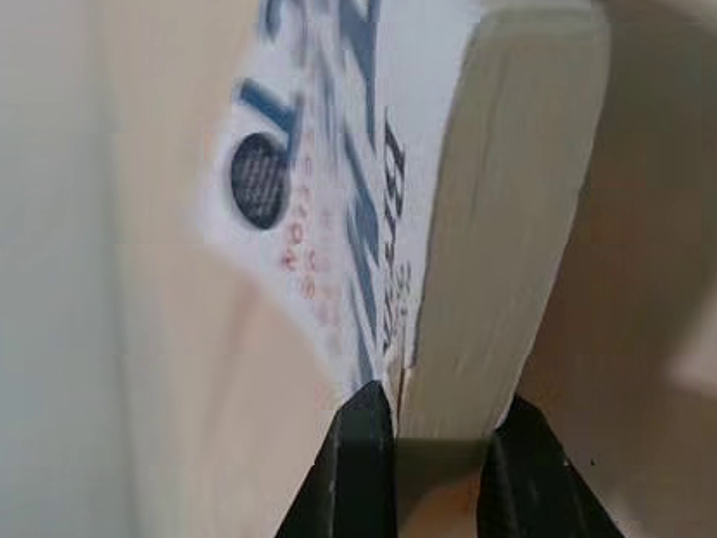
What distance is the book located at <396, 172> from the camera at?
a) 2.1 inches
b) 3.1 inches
b
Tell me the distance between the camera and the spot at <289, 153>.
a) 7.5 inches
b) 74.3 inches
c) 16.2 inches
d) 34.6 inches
a
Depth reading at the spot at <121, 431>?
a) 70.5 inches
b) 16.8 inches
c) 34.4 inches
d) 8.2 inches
c
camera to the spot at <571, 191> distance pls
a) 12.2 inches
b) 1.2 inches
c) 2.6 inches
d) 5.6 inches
c
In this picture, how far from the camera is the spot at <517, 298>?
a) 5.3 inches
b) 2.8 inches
b
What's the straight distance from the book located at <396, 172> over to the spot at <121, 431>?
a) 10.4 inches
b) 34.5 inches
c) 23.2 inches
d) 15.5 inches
b
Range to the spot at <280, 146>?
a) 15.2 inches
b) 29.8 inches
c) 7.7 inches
c
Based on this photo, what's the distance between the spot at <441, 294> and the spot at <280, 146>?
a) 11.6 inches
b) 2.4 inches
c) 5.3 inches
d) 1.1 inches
c
